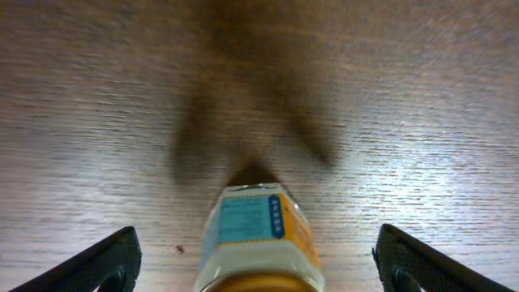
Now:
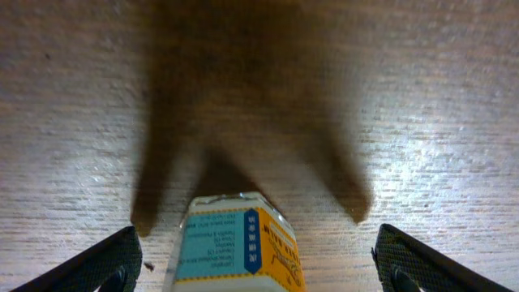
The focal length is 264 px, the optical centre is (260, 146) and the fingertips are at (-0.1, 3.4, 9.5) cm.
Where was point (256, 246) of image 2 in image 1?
[280, 221]
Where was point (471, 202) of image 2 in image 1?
[456, 196]
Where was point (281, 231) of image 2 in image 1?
[298, 215]
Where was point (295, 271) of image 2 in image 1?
[309, 246]
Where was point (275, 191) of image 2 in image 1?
[291, 183]
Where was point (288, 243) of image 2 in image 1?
[303, 225]
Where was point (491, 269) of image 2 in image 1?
[479, 262]
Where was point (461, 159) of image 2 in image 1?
[445, 158]
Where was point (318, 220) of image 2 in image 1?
[326, 209]
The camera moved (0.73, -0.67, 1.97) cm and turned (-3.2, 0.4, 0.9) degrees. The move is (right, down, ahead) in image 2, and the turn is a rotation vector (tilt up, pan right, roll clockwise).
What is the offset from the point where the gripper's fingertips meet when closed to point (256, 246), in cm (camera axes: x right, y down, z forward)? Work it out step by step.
In image 1: (280, 221)
Lens distortion: small
With the camera's turn undone = (280, 221) rotated by (3.2, -0.4, -0.9) degrees = (279, 205)
Disparity in y = 205 − 246 = -41 px
Pixels from centre = 205 − 146 = 59 px
Depth = (focal length × move down − pixels from centre × move ahead) / disparity = (264 × (-0.67) − 59 × 1.97) / (-41) = (-176.88 − 116.23) / (-41) = -293.11 / (-41) = 7.1 cm
Right of the camera = (x − centre x) × depth / focal length = (256 − 260) × 7.1 / 264 = -0.1 cm
Down from the camera = (y − centre y) × depth / focal length = (246 − 146) × 7.1 / 264 = 2.7 cm
From the fingertips = (right, down, depth) − fingertips = (-0.1, 2.7, 7.1) − (-0.1, 3.4, 9.5) = (0.0, -0.7, -2.4) cm
Between the fingers? maybe
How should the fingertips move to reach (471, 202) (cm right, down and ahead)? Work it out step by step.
In image 1: (456, 196)
Lens distortion: small
With the camera's turn undone = (456, 196) rotated by (3.2, -0.4, -0.9) degrees = (452, 178)
Disparity in y = 178 − 202 = -24 px
Pixels from centre = 178 − 146 = 32 px
Depth = (focal length × move down − pixels from centre × move ahead) / disparity = (264 × (-0.67) − 32 × 1.97) / (-24) = (-176.88 − 63.04) / (-24) = -239.92 / (-24) = 10.0 cm
Right of the camera = (x − centre x) × depth / focal length = (471 − 260) × 10.0 / 264 = 8.0 cm
Down from the camera = (y − centre y) × depth / focal length = (202 − 146) × 10.0 / 264 = 2.1 cm
From the fingertips = (right, down, depth) − fingertips = (8.0, 2.1, 10.0) − (-0.1, 3.4, 9.5) = (8.1, -1.3, 0.5) cm
Between the fingers? no
